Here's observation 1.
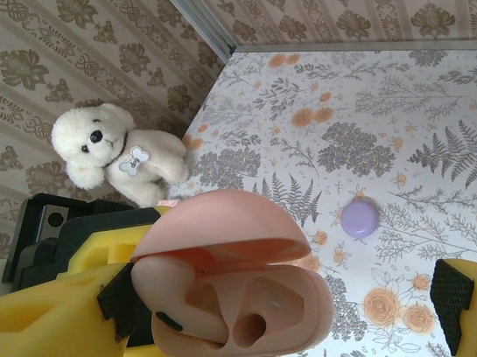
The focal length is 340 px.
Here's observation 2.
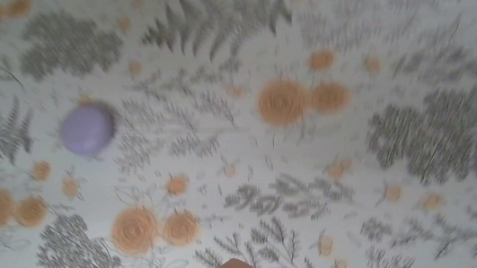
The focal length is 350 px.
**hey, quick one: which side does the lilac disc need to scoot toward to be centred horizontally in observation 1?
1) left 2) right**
1

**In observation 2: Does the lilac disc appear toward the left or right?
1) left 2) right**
1

